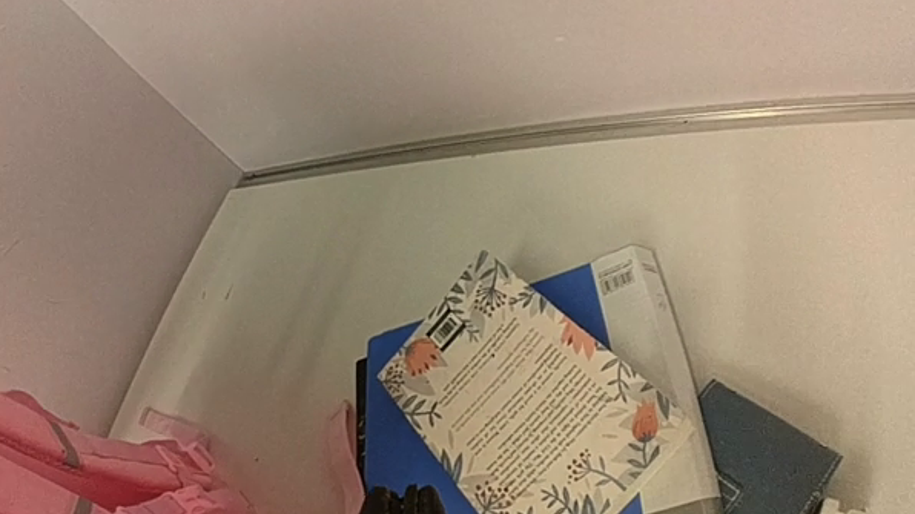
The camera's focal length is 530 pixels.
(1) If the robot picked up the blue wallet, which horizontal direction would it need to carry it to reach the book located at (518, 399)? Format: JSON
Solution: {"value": "left"}
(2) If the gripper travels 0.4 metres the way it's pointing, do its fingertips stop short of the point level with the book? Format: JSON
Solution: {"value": false}
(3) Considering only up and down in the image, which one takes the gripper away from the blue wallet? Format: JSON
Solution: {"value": "up"}
